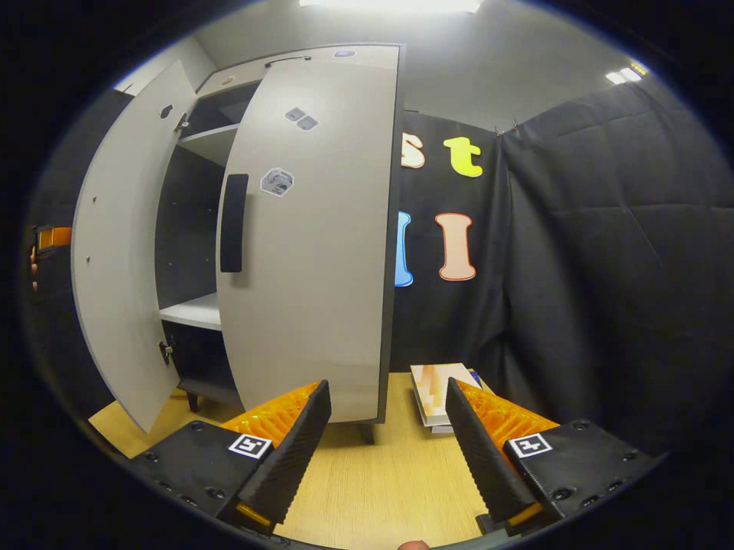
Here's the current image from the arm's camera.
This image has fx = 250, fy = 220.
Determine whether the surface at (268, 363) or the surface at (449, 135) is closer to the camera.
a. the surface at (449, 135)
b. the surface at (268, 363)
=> b
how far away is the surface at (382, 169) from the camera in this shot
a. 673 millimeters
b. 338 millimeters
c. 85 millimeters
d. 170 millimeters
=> b
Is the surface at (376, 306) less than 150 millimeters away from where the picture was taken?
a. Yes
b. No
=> b
